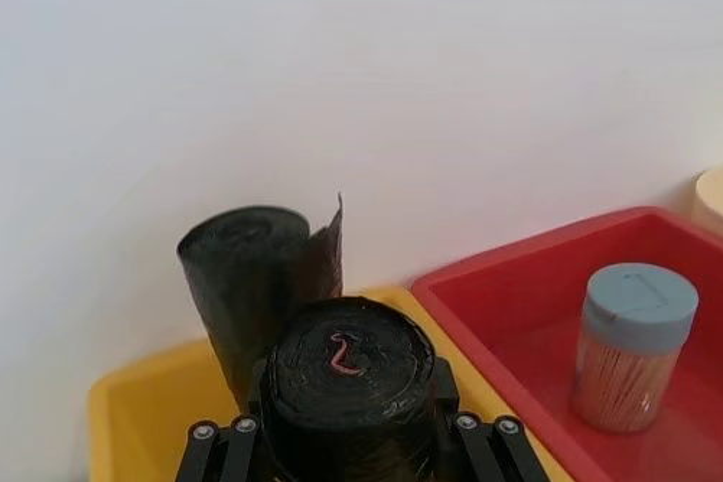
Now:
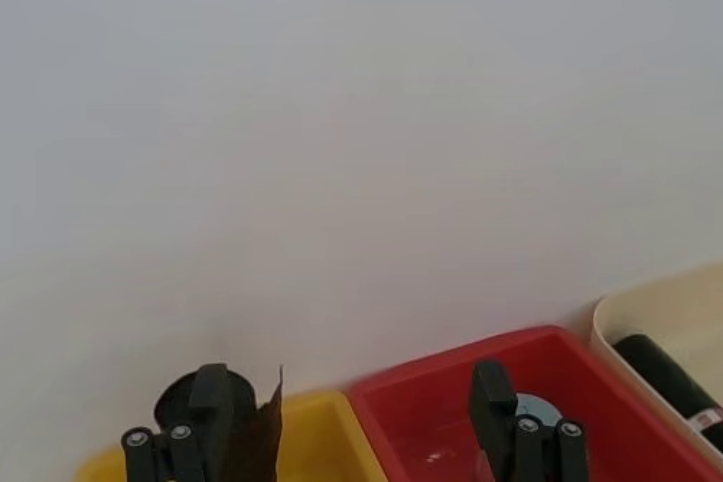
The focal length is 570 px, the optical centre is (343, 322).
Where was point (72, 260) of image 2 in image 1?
[70, 85]
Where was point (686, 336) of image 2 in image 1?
out of view
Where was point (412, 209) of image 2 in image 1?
[481, 34]
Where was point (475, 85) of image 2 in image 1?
out of view
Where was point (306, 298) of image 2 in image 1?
[359, 153]
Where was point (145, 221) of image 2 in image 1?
[157, 27]
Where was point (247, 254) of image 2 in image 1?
[286, 84]
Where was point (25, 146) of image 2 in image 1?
out of view
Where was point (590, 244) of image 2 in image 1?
[689, 98]
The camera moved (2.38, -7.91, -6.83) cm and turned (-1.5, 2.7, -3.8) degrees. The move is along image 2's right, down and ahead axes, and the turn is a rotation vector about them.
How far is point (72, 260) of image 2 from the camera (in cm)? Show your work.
In image 1: (70, 85)
Lens distortion: small
Corrected for the turn = (70, 85) rotated by (1.5, -2.7, 3.8) degrees = (50, 42)
Disparity in y = 42 - 260 = -218 px
Pixels from centre = 42 - 322 = -280 px
Depth = (focal length * move down - pixels from centre * move ahead) / disparity = (570 * (-7.91) - (-280) * (-6.83)) / (-218) = (-4508.7 - 1912.4) / (-218) = -6421.1 / (-218) = 29.5 cm
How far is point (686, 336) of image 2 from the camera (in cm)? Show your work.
In image 1: out of view, so can't triangulate
Estimated depth: about 52.6 cm
